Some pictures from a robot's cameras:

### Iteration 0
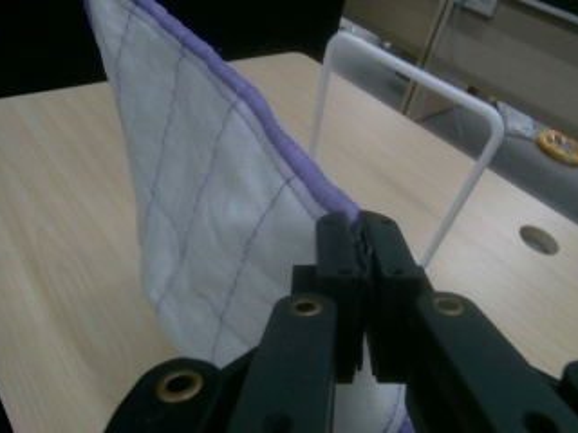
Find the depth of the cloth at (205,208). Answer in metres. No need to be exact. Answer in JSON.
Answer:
{"result_m": 0.17}
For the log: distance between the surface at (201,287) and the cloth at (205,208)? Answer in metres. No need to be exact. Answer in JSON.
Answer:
{"result_m": 0.04}
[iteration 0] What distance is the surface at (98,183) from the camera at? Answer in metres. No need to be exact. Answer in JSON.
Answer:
{"result_m": 0.42}
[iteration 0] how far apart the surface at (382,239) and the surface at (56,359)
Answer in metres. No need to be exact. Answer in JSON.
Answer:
{"result_m": 0.29}

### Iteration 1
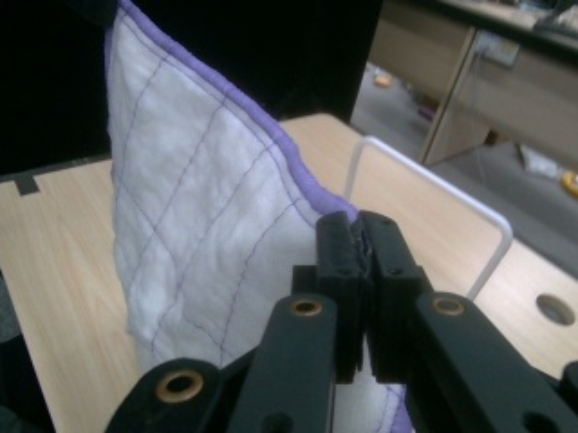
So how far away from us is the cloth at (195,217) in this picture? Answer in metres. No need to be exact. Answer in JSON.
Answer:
{"result_m": 0.18}
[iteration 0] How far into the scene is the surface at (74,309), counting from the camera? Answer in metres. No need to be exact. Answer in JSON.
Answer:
{"result_m": 0.32}

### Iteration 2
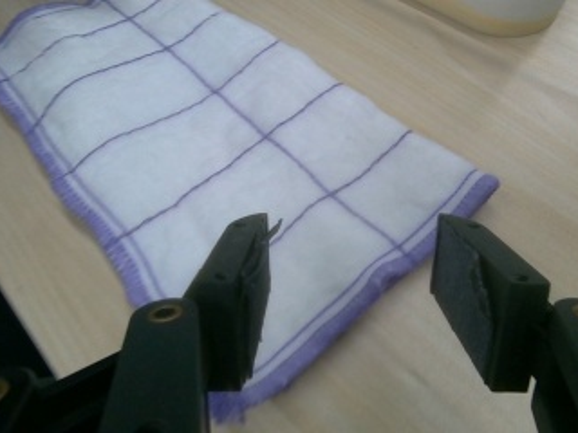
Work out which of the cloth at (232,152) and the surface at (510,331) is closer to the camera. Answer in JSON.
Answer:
{"result": "surface at (510,331)"}
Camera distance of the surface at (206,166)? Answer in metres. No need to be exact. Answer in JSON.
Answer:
{"result_m": 0.20}
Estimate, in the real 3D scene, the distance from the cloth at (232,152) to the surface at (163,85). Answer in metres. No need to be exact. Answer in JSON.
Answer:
{"result_m": 0.07}
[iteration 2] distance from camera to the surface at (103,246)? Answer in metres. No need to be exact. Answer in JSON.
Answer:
{"result_m": 0.18}
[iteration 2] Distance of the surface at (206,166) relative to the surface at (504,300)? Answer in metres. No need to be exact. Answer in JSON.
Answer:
{"result_m": 0.16}
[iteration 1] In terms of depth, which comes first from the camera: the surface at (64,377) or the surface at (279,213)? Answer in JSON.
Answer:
{"result": "surface at (279,213)"}
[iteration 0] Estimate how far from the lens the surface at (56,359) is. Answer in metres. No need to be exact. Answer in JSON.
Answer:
{"result_m": 0.29}
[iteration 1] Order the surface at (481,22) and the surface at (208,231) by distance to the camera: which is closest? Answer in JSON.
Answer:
{"result": "surface at (208,231)"}
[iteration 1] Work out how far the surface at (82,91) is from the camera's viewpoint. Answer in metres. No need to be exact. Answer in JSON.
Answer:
{"result_m": 1.05}
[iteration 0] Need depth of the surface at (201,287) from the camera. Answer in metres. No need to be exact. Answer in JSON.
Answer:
{"result_m": 0.18}
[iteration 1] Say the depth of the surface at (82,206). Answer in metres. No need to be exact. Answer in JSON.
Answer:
{"result_m": 0.52}
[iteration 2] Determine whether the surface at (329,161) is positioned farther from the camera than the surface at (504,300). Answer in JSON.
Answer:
{"result": true}
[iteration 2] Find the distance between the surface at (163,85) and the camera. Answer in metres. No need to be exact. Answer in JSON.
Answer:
{"result_m": 0.23}
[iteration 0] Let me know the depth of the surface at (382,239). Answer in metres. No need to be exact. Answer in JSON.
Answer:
{"result_m": 0.09}
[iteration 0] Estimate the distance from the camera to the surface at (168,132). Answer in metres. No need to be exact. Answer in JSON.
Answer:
{"result_m": 0.19}
